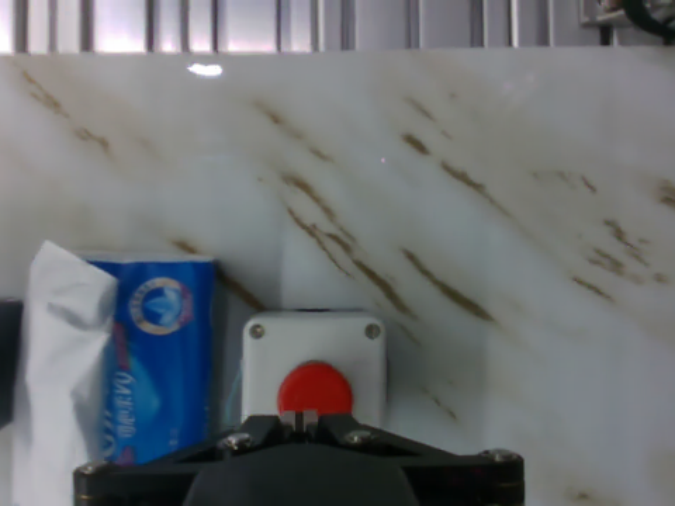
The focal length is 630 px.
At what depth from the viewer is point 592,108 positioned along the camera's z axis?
40.0 centimetres

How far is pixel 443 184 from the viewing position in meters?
0.39

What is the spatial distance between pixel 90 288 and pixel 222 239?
0.292 ft

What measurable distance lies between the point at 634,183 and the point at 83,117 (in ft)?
1.11

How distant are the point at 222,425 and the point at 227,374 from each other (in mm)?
30

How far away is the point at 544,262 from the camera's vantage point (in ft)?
1.30

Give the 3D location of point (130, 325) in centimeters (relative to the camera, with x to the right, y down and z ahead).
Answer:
(-10.8, 3.8, 32.6)

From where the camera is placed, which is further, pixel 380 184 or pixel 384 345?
pixel 380 184

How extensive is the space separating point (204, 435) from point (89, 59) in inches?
9.18

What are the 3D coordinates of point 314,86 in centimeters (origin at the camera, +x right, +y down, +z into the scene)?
(-1.4, -10.2, 38.9)

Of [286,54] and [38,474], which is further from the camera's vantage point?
[286,54]

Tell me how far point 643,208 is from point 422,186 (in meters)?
0.14

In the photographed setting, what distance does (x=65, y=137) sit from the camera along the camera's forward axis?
378 millimetres

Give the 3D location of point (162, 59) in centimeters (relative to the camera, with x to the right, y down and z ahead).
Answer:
(-10.7, -11.8, 38.3)

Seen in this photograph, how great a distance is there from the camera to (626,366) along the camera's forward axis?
1.305ft

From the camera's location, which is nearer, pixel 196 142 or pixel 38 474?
pixel 38 474

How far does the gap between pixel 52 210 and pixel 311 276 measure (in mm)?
161

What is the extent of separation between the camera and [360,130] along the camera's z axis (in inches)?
15.35

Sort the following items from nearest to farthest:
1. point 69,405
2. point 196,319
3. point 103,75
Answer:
point 69,405
point 196,319
point 103,75

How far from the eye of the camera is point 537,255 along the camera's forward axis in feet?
1.30

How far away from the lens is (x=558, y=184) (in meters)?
0.40

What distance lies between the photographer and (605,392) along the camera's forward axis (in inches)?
15.61

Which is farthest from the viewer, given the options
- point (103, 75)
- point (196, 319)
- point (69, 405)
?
point (103, 75)
